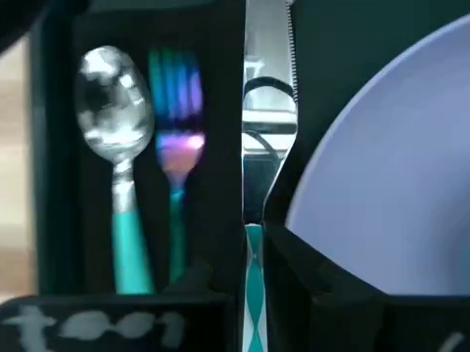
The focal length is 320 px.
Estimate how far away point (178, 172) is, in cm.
16.9
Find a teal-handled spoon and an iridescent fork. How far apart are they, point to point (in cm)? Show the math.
Teal-handled spoon: pixel (113, 102), depth: about 16.0 cm
Iridescent fork: pixel (173, 66), depth: about 16.1 cm
Offset across the image: about 3.6 cm
Depth offset = 16.1 - 16.0 = 0.1 cm
Distance = sqrt(offset across the image^2 + depth offset^2) = sqrt(3.6^2 + 0.1^2) = 3.6 cm
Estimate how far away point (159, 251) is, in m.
0.172
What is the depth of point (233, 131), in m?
0.164
